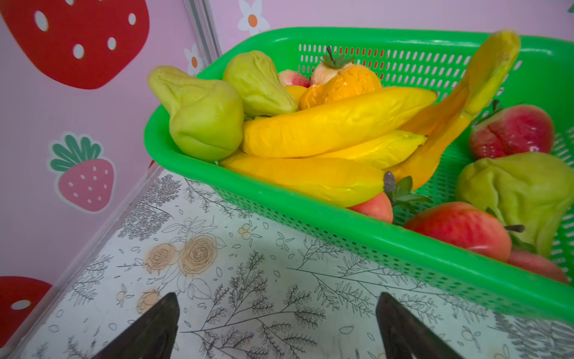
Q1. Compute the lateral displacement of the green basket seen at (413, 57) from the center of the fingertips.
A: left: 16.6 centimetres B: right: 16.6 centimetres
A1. B

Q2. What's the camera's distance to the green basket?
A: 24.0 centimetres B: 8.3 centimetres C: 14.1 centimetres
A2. A

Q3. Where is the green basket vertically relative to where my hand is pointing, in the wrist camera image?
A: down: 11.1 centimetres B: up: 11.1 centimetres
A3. B

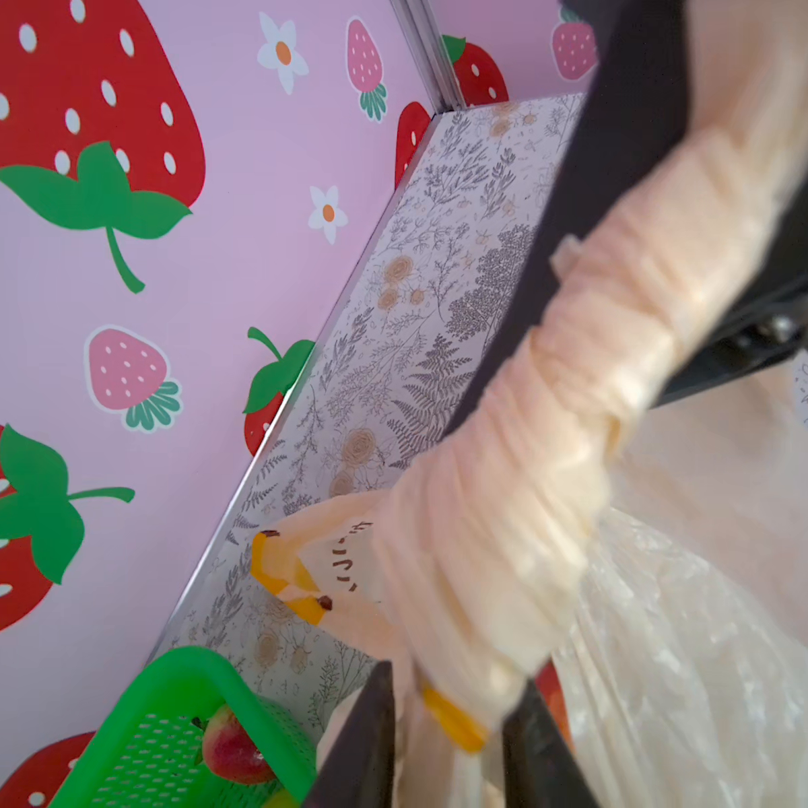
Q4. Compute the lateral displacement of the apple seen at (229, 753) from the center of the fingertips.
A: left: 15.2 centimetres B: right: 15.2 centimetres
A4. A

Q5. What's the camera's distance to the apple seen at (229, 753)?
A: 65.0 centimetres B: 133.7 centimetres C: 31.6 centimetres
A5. C

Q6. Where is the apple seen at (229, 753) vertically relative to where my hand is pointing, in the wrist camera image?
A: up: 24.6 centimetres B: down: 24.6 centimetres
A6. B

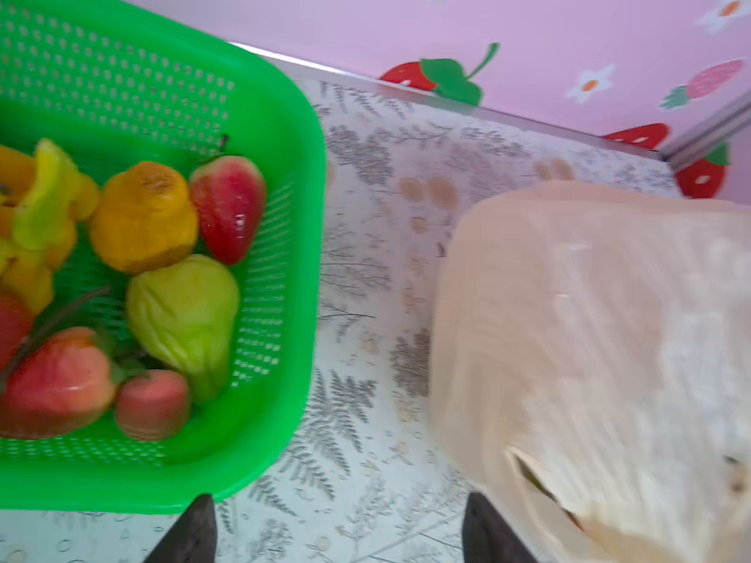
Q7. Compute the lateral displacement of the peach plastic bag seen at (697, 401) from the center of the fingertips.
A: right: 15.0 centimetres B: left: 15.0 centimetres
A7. A

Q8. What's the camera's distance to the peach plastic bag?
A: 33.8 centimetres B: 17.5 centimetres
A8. B

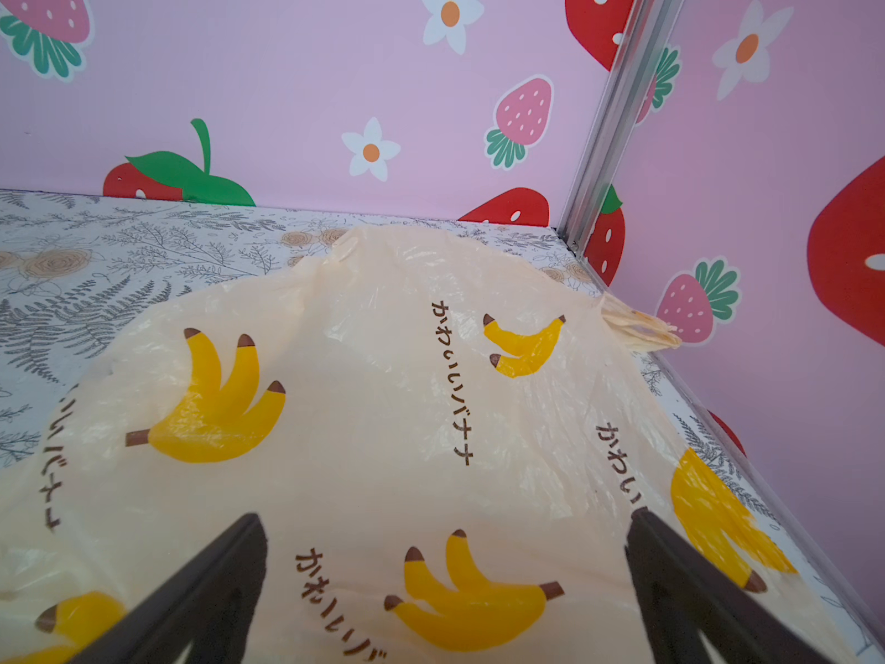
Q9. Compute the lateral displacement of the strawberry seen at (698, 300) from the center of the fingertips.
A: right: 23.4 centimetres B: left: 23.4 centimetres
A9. A

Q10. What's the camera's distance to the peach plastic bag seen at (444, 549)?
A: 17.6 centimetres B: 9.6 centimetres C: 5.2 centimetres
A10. A

